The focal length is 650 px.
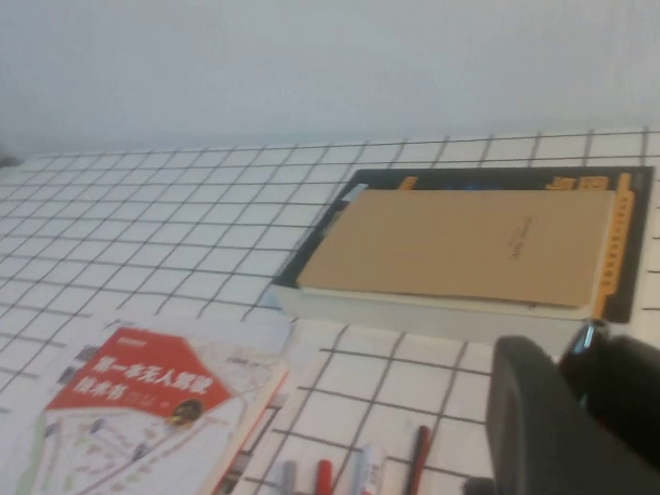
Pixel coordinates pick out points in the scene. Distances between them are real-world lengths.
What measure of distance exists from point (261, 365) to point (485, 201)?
0.726ft

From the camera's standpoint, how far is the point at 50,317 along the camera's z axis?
654mm

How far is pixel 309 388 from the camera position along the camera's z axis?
1.549ft

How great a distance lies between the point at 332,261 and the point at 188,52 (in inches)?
16.11

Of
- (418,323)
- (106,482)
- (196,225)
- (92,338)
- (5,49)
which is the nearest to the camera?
(106,482)

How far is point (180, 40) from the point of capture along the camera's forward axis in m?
0.787

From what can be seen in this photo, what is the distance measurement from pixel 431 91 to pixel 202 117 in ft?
1.045

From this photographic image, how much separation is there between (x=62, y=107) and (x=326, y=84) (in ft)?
1.464

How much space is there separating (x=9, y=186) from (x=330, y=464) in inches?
31.73

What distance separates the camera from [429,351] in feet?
1.541

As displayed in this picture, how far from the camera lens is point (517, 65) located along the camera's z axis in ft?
2.104

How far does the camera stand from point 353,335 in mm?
505

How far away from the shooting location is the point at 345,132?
781 mm

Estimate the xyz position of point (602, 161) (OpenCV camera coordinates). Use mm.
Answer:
(244, -77, 600)

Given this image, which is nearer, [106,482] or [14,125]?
[106,482]

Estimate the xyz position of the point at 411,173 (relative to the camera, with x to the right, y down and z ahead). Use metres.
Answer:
(0.076, -0.069, 0.613)

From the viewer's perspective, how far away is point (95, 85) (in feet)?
2.953

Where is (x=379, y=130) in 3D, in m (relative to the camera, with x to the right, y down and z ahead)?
(0.057, -0.136, 0.759)

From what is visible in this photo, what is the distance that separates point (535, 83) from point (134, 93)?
519mm

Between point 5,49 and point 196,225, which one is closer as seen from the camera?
point 196,225

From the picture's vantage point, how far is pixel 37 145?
3.466 feet

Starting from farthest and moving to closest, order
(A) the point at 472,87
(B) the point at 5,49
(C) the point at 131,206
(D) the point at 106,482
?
(B) the point at 5,49, (C) the point at 131,206, (A) the point at 472,87, (D) the point at 106,482

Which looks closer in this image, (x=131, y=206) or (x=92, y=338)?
(x=92, y=338)
